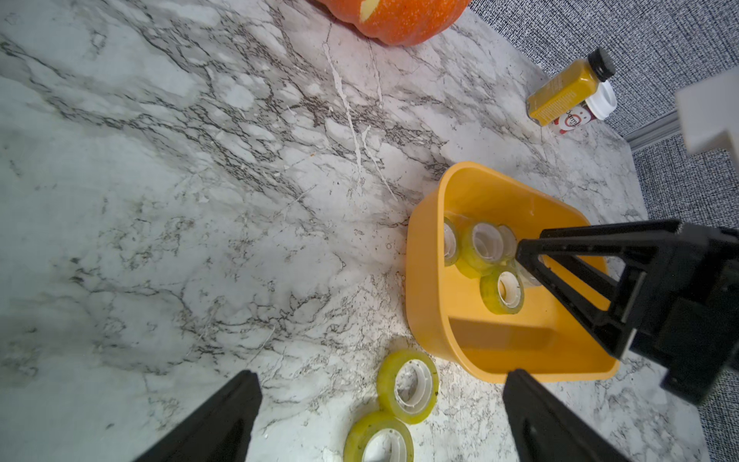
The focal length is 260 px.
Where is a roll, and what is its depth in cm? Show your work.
Location: (412, 411)
Edges: (376, 381), (437, 392)
Apparent size = √((437 - 376)² + (392 - 381)²) = 62 px
Real size ≈ 4.9 cm
Depth = focal length × real size / apparent size = 260 × 4.9 / 62 = 20.5 cm
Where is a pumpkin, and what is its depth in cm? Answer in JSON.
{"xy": [398, 21], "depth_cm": 23.8}
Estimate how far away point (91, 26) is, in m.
0.167
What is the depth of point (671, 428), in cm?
38.7
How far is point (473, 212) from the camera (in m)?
0.280
